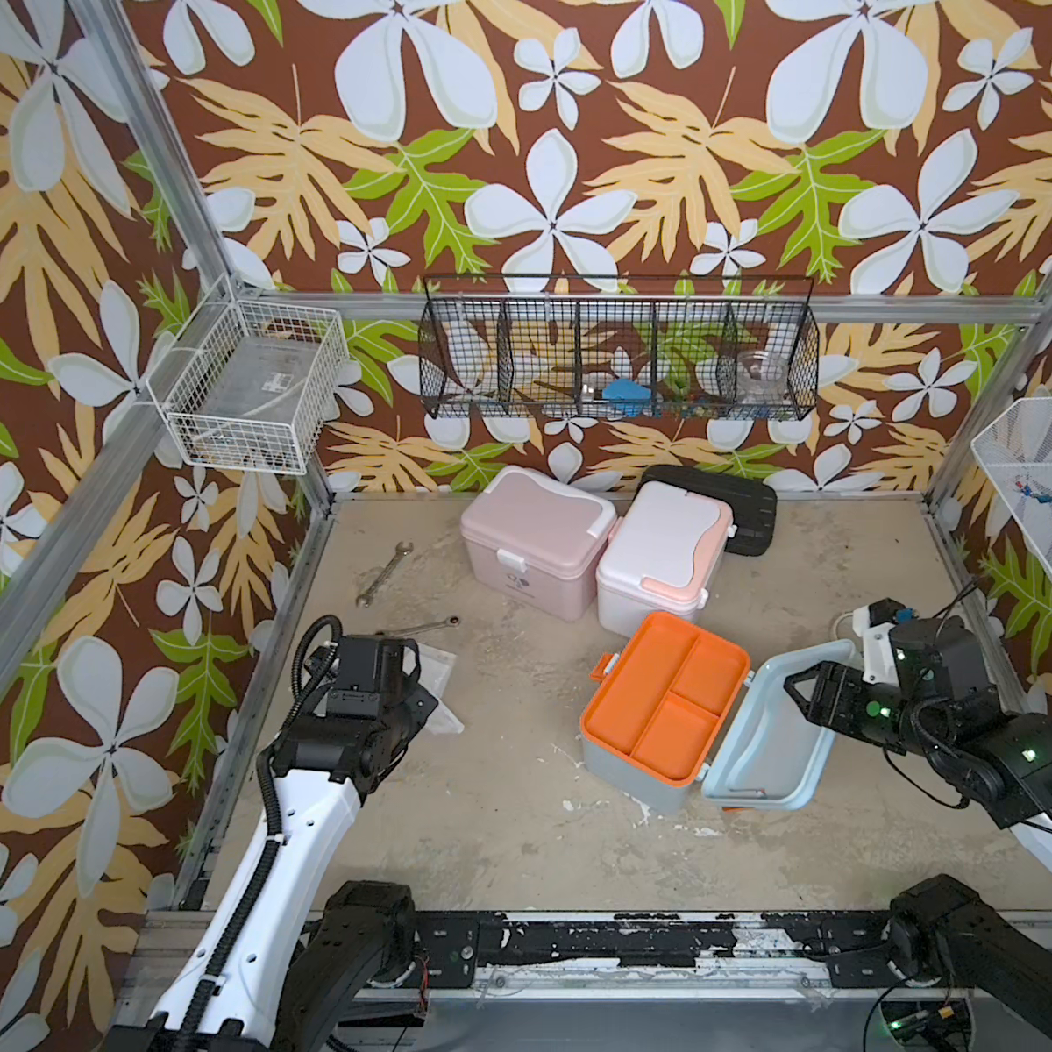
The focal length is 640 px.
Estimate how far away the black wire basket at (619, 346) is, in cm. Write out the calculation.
Actual span ≈ 21.1 cm
Edges: (619, 275), (619, 417)
Span in pixels = 417 - 275 = 142 px
Depth = focal length * actual span / span in pixels = 640 * 21.1 / 142 = 95.1 cm
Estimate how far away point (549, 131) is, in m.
0.789
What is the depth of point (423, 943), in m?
0.762
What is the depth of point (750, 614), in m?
1.067
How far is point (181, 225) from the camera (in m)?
0.848
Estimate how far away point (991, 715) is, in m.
0.537
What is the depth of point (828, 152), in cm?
80.6
